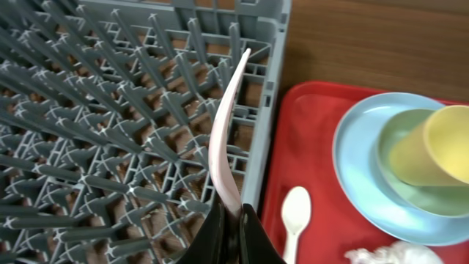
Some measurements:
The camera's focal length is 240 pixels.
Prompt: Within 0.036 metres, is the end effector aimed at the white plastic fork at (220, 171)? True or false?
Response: true

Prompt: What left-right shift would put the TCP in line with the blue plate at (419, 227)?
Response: 21.3 centimetres to the right, more or less.

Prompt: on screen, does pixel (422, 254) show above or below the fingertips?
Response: In the photo, pixel (422, 254) is below the fingertips.

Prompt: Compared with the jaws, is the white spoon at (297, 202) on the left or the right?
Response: Right.

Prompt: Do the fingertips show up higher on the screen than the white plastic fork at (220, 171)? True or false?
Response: False.

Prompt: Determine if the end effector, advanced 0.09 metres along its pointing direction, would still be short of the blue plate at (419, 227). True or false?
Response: true

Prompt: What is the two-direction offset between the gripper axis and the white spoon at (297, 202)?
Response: It's 7.6 centimetres to the right and 13.0 centimetres down in the gripper's frame.

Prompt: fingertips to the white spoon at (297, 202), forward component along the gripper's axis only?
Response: Still 15.1 centimetres.

